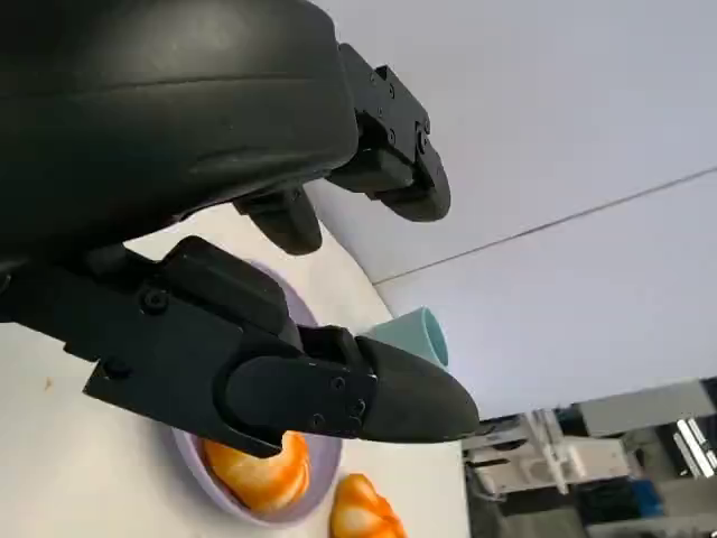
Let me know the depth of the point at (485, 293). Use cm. 65.0 cm
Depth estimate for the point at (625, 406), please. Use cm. 130.6 cm
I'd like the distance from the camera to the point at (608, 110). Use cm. 47.0 cm
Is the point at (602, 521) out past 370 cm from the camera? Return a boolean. False
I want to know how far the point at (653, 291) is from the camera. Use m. 0.594 m
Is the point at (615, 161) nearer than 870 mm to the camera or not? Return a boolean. True
